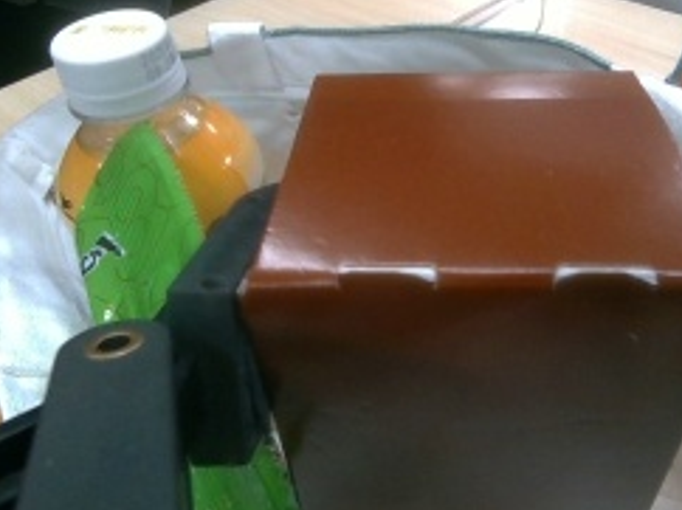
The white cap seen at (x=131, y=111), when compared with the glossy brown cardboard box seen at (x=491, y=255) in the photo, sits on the left.
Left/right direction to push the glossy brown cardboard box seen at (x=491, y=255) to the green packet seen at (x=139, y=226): left.
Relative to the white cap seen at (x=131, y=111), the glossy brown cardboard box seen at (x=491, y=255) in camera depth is closer.
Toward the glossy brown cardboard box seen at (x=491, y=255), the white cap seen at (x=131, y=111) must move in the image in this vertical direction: down.
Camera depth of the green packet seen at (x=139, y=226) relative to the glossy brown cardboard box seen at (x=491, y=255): farther.
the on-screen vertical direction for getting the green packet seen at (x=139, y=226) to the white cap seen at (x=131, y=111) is up
